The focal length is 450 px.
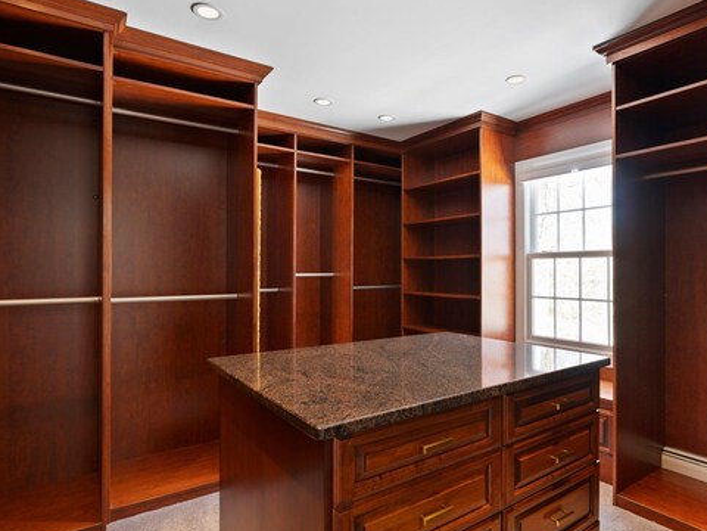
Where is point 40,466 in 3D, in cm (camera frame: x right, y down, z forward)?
(-184, 119, 290)

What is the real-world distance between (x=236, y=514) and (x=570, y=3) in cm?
265

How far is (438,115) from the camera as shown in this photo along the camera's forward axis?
3.87 meters

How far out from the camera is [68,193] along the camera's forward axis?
2932mm

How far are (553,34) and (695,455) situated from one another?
269 cm

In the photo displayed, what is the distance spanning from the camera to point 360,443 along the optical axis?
1111mm

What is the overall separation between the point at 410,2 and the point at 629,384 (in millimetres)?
2477

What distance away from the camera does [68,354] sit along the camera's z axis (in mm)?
2972

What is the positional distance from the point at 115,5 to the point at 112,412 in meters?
2.44

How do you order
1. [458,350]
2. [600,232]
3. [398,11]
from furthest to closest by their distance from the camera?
[600,232], [398,11], [458,350]

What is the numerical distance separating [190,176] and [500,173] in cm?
249

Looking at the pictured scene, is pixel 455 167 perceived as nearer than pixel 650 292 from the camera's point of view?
No

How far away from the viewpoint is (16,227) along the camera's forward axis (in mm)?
2803

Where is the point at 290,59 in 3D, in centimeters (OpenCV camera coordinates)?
(-39, -131, 295)

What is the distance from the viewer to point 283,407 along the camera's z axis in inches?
46.7

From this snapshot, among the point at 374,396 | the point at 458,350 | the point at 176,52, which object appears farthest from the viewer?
the point at 176,52

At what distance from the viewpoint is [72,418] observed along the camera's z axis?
2.98 meters

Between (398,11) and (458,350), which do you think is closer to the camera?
(458,350)

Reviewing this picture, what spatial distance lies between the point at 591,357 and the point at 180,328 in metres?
2.78

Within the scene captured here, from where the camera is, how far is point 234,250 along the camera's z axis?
3.45 m

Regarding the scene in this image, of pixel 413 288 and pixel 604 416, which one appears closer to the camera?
pixel 604 416

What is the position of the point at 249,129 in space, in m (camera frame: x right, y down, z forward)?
(-0.69, -0.92, 3.15)

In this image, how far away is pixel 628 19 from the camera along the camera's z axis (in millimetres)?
2242
